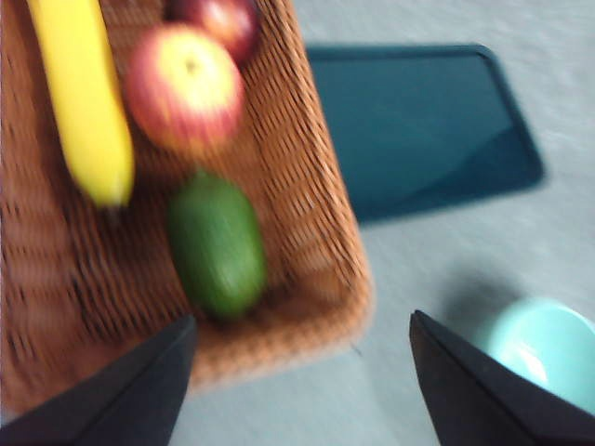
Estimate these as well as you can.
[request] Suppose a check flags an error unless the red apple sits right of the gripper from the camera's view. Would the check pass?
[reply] no
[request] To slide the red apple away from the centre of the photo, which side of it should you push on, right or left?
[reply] right
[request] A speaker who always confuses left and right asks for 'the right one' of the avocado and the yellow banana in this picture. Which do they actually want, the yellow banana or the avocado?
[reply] the yellow banana
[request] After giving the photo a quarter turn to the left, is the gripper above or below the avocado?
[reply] above
